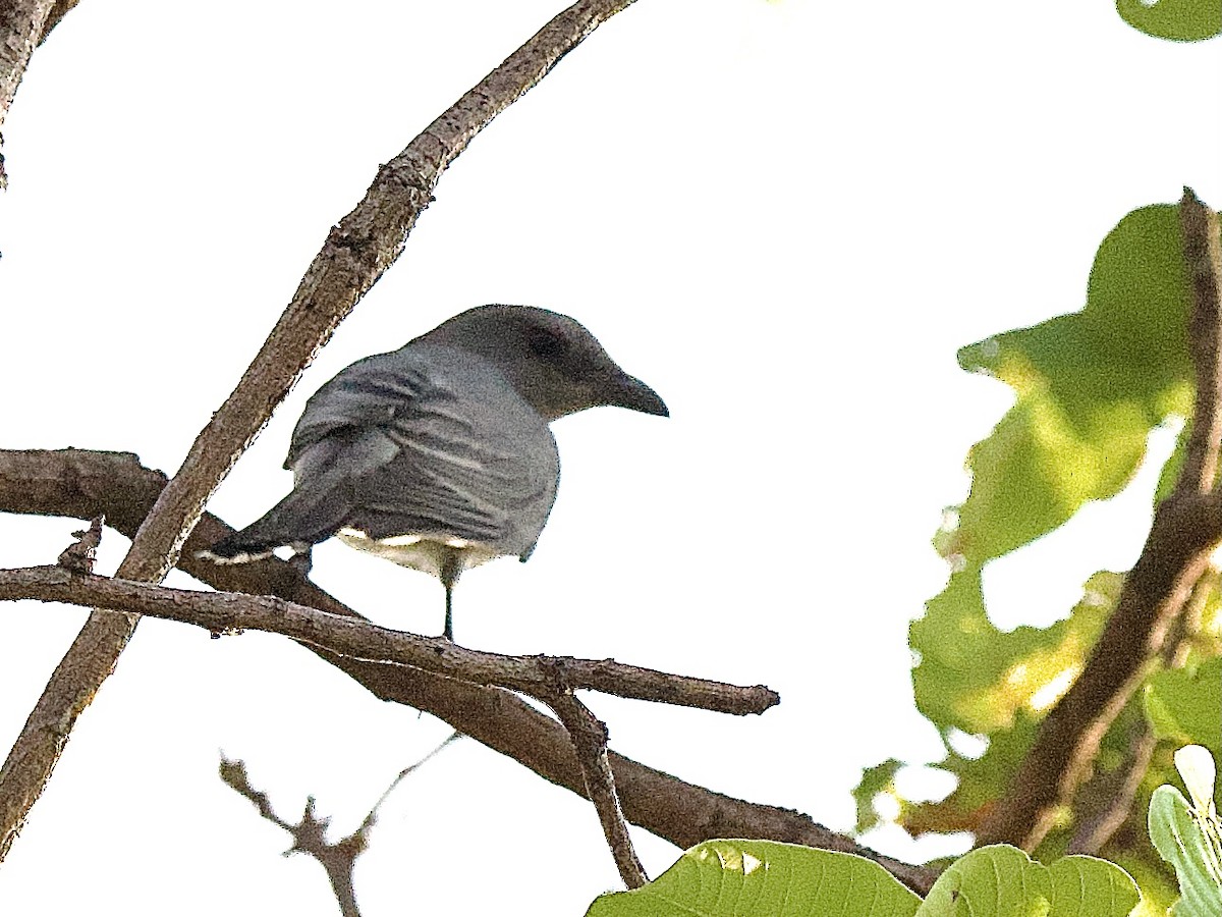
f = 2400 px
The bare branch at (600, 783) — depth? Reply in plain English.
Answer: Close to 582 mm.
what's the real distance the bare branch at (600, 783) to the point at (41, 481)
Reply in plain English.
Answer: Just about 312 mm.
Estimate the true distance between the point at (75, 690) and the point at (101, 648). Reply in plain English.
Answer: Approximately 13 mm.
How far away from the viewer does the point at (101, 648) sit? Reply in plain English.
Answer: The camera is 657 mm from the point at (101, 648).
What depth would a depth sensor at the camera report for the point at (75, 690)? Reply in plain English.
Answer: Approximately 655 mm.
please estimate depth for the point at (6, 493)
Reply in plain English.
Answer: Looks like 810 mm.
